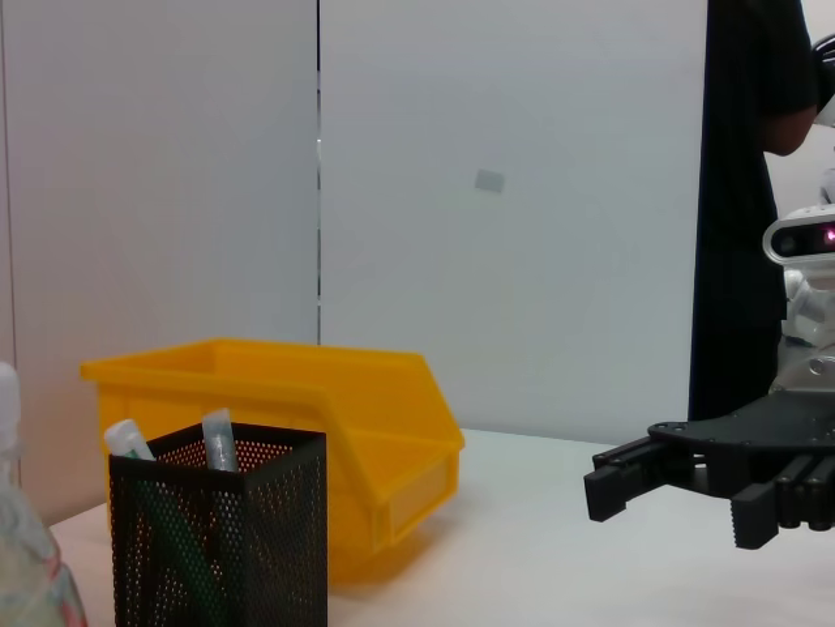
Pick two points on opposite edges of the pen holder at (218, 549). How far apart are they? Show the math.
Actual size ≈ 9.7 cm
Opposite edges: (111, 525), (326, 525)
Size in the image = 326 − 111 = 215 px
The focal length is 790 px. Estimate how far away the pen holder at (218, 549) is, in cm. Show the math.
Depth = focal length × actual size ÷ size in the image = 790 × 9.7 ÷ 215 = 35.6 cm
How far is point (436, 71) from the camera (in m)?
0.829
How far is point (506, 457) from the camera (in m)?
0.745
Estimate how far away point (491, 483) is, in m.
0.666
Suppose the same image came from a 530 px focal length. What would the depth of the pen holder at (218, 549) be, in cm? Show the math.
Depth = focal length × actual size ÷ size in the image = 530 × 9.7 ÷ 215 = 23.9 cm
